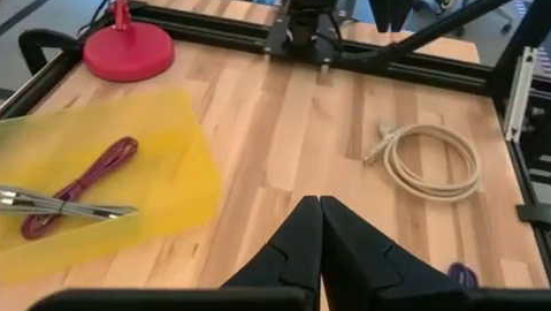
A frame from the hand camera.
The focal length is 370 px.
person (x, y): not in view
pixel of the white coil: (433, 159)
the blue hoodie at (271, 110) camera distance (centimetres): blue hoodie not visible
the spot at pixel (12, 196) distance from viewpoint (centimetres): 41.6
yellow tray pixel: (78, 194)
